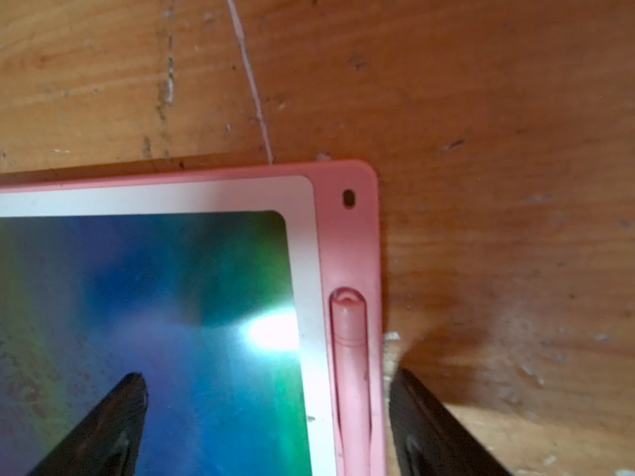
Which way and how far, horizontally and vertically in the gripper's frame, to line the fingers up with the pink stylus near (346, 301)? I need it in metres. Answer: Right: 0.021 metres / up: 0.025 metres
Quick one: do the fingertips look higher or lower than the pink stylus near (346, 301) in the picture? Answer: Lower
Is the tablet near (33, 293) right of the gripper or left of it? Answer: Left
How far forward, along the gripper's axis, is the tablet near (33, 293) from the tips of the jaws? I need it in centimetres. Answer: About 4.1 centimetres
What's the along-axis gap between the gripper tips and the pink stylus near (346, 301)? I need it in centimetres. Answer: About 0.8 centimetres
